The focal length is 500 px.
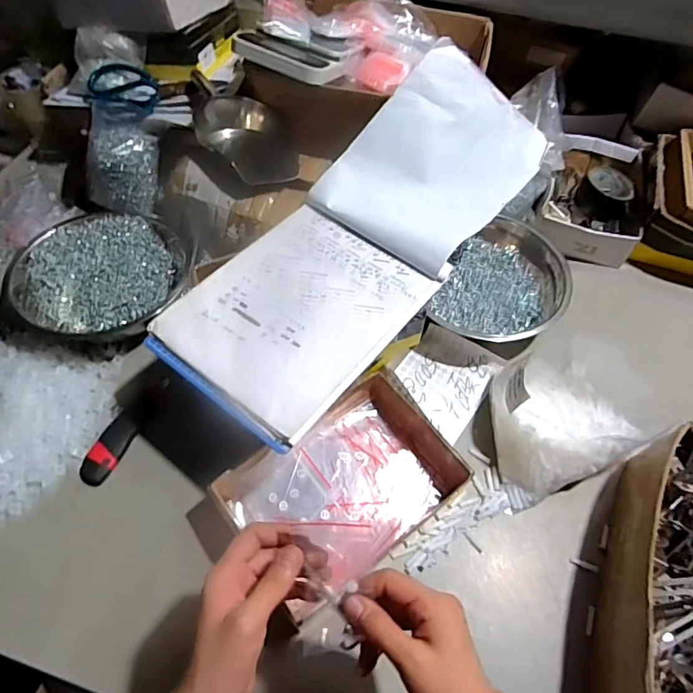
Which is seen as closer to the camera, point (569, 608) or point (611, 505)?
point (569, 608)

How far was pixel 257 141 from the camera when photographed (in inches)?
28.90

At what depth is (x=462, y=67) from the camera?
62.3 cm

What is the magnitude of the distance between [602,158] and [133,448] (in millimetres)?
928

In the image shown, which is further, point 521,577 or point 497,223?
point 497,223

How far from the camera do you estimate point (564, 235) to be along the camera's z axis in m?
0.809

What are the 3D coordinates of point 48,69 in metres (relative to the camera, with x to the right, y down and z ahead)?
(-0.529, -0.492, 0.881)

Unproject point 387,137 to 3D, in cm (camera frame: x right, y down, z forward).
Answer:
(5.4, -27.1, 64.3)

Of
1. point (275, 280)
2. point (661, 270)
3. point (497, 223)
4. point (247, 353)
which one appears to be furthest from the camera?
point (661, 270)

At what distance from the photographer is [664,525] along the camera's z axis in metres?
0.532

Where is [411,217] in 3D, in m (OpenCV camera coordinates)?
(0.082, -0.164, 0.630)

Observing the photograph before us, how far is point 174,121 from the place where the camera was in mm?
768

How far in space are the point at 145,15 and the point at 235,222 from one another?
395mm

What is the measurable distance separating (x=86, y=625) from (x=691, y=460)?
0.684 metres

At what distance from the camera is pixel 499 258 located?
0.805 meters

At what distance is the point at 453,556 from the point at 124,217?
2.191ft

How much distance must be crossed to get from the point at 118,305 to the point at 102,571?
35.6 cm

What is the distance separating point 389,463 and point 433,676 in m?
0.272

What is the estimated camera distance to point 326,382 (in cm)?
51.9

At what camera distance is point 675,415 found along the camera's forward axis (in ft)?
2.060

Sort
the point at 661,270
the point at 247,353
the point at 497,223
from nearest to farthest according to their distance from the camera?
1. the point at 247,353
2. the point at 497,223
3. the point at 661,270

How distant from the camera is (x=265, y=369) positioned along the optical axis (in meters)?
0.529
